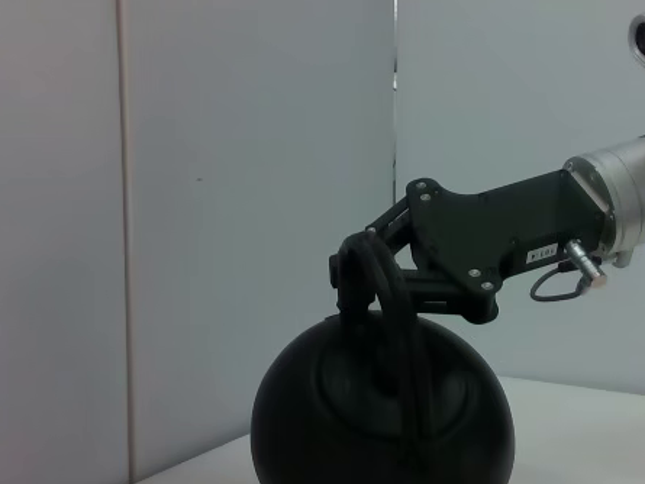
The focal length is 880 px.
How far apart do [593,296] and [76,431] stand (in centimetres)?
51.0

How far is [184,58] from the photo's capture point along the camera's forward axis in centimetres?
63.8

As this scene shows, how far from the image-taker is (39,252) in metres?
0.537

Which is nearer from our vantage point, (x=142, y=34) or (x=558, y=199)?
(x=558, y=199)

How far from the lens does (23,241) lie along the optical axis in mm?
527

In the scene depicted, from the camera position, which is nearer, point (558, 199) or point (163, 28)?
point (558, 199)

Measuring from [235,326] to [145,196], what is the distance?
146mm

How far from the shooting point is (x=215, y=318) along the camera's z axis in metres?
0.682

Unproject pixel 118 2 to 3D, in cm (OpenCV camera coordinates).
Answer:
(-13.2, -15.5, 58.0)

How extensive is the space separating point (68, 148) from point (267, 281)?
0.236 meters

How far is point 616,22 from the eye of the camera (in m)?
0.811

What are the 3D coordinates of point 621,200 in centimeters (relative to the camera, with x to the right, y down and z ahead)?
(14.2, -2.0, 42.0)

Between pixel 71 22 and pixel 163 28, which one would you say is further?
pixel 163 28

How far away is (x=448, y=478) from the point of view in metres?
0.362

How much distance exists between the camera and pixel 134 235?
0.603 meters

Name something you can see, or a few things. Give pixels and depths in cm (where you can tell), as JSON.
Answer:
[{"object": "handle", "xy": [387, 315]}, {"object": "teapot", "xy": [380, 436], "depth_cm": 36.3}]

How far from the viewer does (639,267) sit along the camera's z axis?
2.714ft

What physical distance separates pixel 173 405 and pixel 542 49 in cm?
48.4
